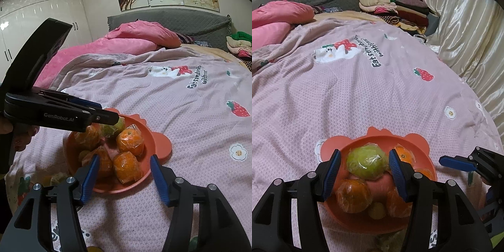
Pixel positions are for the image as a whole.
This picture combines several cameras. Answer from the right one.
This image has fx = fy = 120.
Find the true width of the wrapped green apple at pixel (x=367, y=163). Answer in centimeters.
4.4 centimeters.
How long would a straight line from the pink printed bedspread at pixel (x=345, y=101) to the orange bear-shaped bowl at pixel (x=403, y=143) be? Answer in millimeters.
112 millimeters.
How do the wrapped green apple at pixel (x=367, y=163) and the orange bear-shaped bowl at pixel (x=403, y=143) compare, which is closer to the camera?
The wrapped green apple.
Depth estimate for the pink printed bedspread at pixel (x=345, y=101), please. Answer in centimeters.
19.1 centimeters.
